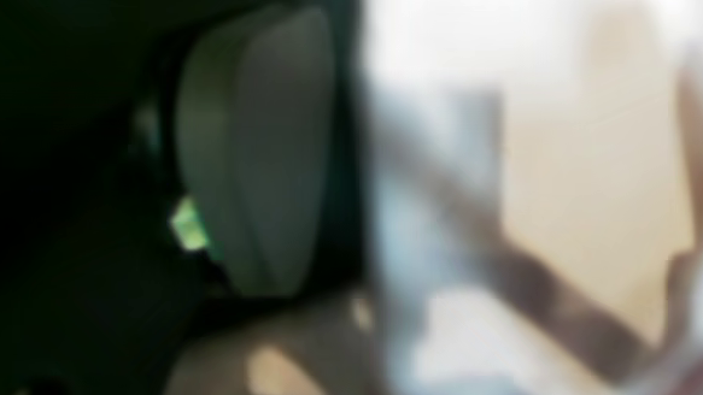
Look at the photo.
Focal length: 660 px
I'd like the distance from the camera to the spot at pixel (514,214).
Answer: The camera is 13.4 cm from the spot at pixel (514,214).
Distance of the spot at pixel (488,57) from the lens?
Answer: I'd say 12.8 cm.
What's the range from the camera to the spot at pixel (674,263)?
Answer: The camera is 13.2 cm from the spot at pixel (674,263).
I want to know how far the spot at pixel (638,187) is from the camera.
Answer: Depth: 12.9 cm.
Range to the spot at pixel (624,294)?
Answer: Depth: 13.4 cm.
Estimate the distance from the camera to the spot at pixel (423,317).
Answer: 14.1 cm from the camera.
